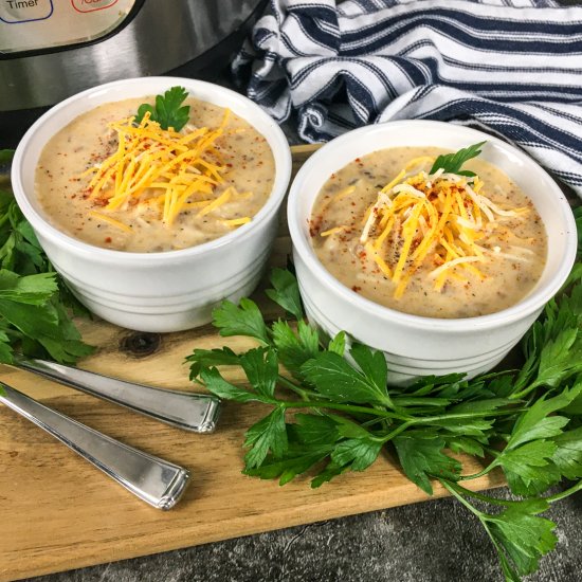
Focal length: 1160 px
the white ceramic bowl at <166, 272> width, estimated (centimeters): 11
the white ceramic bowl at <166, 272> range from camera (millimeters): 455
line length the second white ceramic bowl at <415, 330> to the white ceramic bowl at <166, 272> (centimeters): 10
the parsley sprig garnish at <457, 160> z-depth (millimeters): 483
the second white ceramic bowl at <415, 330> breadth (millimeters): 107
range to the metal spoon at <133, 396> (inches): 18
